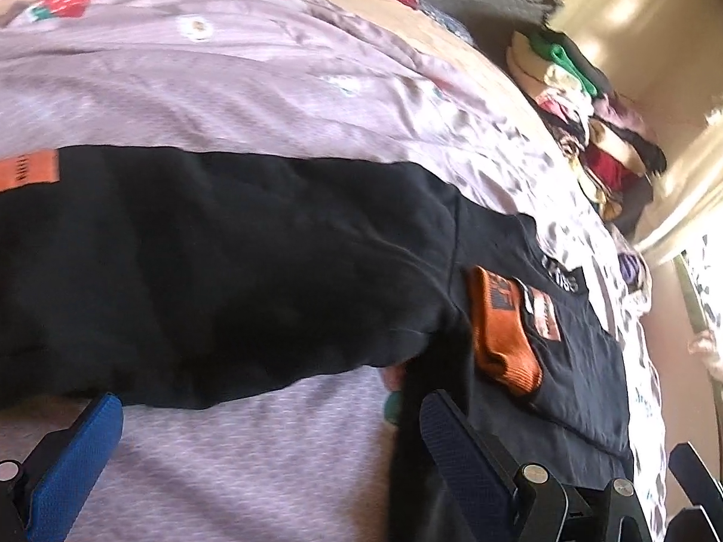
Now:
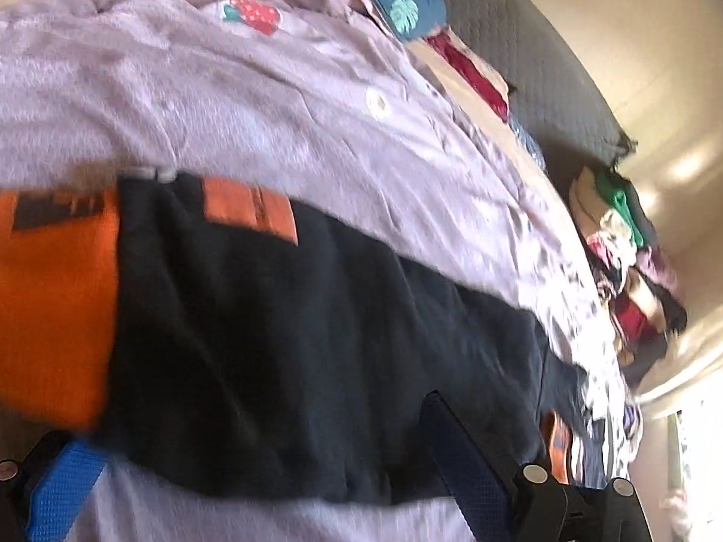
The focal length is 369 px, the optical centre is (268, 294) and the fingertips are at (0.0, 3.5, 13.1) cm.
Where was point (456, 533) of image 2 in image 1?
[333, 429]
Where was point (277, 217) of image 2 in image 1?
[36, 169]
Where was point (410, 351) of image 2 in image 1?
[205, 240]
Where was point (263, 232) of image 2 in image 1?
[21, 187]
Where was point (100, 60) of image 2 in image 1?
out of view
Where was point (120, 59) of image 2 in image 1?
out of view
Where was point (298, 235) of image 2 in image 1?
[60, 175]
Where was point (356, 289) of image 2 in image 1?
[131, 201]
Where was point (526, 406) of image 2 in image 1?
[415, 264]
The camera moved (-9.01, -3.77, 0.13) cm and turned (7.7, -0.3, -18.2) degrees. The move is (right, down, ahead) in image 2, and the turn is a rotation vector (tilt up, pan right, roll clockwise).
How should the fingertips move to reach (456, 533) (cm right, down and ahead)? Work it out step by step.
In image 1: (333, 429)
Lens distortion: too large to triangulate
Depth by eye ≈ 14.1 cm
Right of the camera ≈ 9.6 cm
Down from the camera ≈ 12.2 cm
From the fingertips = (right, down, depth) - fingertips = (9.6, 12.2, 14.1) - (0.0, 3.5, 13.1) = (9.6, 8.7, 1.0) cm
Between the fingers? no
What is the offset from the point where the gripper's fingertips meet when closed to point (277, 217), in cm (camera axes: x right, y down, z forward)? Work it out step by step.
In image 1: (36, 169)
Lens distortion: too large to triangulate
Depth by eye ≈ 14.9 cm
Right of the camera = (x - centre x) · depth / focal length = (277 - 268) · 14.9 / 369 = 0.4 cm
Down from the camera = (y - centre y) · depth / focal length = (217 - 294) · 14.9 / 369 = -3.1 cm
From the fingertips = (right, down, depth) - fingertips = (0.4, -3.1, 14.9) - (0.0, 3.5, 13.1) = (0.4, -6.6, 1.8) cm
Between the fingers? no
